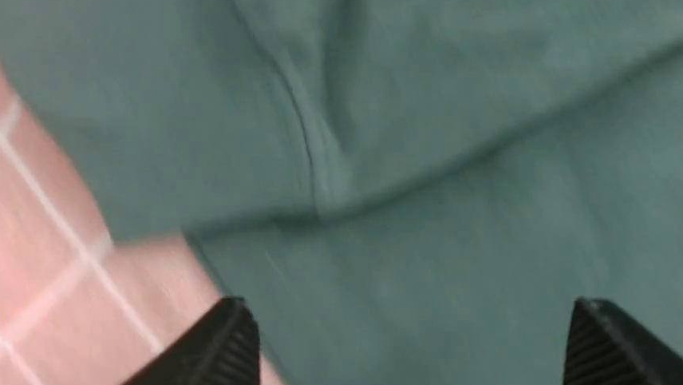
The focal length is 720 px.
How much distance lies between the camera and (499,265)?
0.497 feet

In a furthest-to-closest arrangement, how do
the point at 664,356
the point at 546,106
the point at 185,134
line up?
the point at 185,134, the point at 546,106, the point at 664,356

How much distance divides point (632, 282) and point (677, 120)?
0.111 feet

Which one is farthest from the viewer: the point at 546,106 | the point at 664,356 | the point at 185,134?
the point at 185,134

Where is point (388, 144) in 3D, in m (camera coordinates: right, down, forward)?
(0.010, -0.010, 0.151)

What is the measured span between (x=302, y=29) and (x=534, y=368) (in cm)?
8.8

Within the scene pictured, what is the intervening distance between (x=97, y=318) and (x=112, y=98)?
62mm

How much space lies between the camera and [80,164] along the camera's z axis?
0.627 ft

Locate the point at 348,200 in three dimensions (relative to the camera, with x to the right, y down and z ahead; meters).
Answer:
(0.002, 0.002, 0.160)

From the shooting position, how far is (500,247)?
0.150m

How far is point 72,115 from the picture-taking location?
18.7cm

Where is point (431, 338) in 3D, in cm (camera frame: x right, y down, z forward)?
(2.0, 3.3, 16.3)

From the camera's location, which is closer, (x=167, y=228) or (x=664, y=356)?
(x=664, y=356)

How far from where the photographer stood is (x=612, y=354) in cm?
9.4

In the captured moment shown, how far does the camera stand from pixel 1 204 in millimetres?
205

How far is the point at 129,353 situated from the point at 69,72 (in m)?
0.077

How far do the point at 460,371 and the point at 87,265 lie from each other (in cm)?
10.4

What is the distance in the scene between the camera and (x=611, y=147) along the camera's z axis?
0.136 m

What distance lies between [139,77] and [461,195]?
8.2 centimetres

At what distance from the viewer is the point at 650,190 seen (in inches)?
5.34

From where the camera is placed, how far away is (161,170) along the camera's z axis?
0.181m

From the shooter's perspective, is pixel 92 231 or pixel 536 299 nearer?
pixel 536 299

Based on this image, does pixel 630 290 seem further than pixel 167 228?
No
